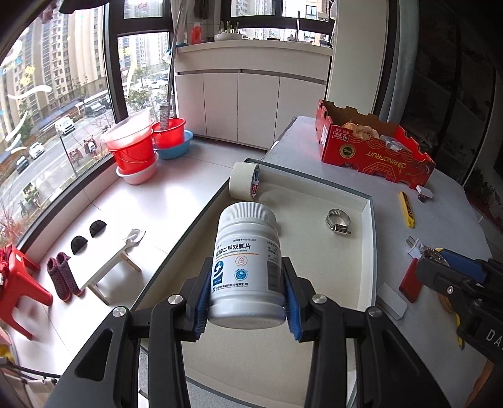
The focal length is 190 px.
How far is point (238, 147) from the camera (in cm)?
147.4
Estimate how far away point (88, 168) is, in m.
1.000
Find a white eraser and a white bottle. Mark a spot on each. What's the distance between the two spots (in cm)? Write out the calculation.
White eraser: pixel (388, 299), depth ≈ 16.4 cm
White bottle: pixel (247, 298), depth ≈ 7.8 cm
Gap across the image ≈ 17.8 cm
Depth gap = 16.4 - 7.8 = 8.6 cm
Total distance = sqrt(gap across the image^2 + depth gap^2) = sqrt(17.8^2 + 8.6^2) = 19.8 cm
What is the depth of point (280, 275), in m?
0.093
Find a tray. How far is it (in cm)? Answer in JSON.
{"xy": [257, 367], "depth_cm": 13.2}
